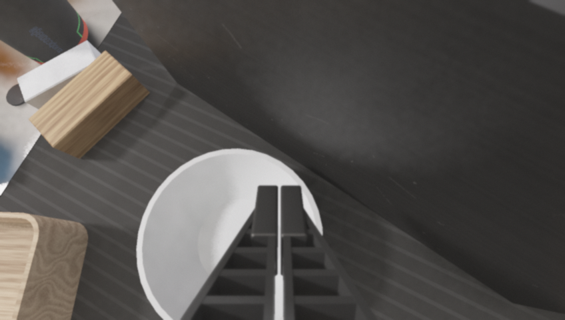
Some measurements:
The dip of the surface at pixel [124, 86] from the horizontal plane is 89°.
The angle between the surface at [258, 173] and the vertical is 33°.
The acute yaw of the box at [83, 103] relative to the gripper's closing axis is 48°.
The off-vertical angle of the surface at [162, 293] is 23°.
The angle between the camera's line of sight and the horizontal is 71°.
